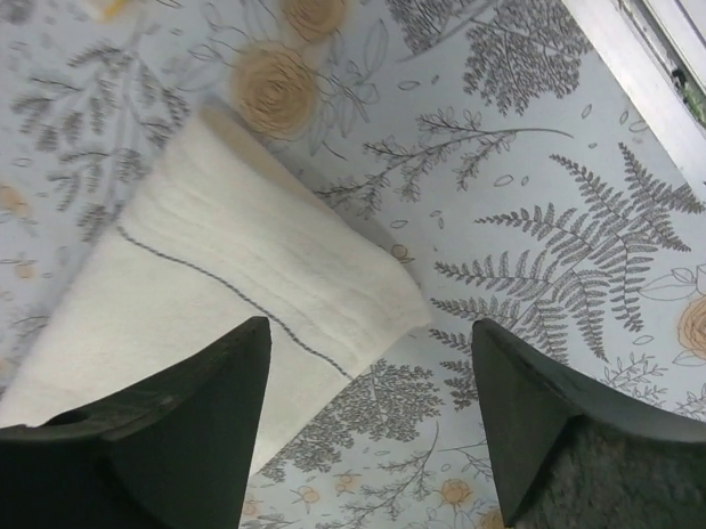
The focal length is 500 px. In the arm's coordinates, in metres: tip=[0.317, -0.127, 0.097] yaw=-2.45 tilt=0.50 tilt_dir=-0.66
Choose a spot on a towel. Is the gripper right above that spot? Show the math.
Towel: at (225, 247)
Where the gripper would land: (395, 227)
Offset right in the image ≈ -0.081 m
Offset up in the image ≈ -0.010 m
Image right, in the arm's axes = (cos(yaw), sin(yaw)) = (cos(-2.45), sin(-2.45)) = (-0.770, -0.638)
Image up, in the arm's axes = (-sin(yaw), cos(yaw)) = (0.638, -0.770)
Move = offset right × image right + offset up × image up = -0.081 × (-0.770, -0.638) + (-0.010) × (0.638, -0.770) = (0.056, 0.059) m
Target = tip + move = (0.317, -0.127) + (0.056, 0.059) = (0.373, -0.068) m
Distance to move = √(0.056² + 0.059²) = 0.081 m
Lined up (within 0.02 m)? 0.081 ≥ 0.02, so no
